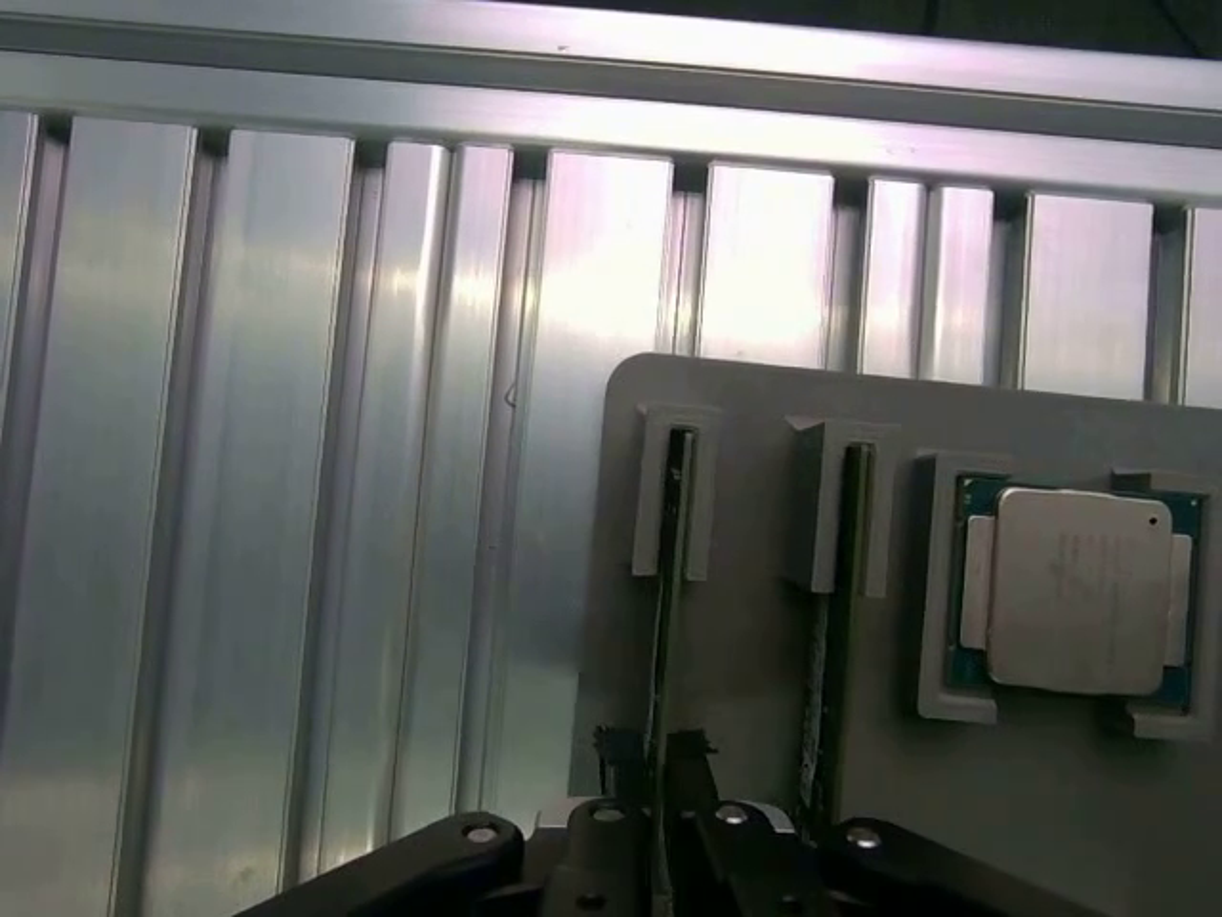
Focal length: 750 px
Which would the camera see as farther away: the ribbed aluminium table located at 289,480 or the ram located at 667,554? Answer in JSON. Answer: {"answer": "ribbed aluminium table"}
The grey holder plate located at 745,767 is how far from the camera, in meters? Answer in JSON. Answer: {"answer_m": 0.170}
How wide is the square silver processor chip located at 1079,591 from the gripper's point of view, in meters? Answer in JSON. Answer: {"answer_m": 0.039}
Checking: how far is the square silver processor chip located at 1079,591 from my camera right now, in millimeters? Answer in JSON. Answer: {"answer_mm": 159}
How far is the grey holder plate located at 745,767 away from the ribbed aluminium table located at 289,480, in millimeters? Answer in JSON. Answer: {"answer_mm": 127}
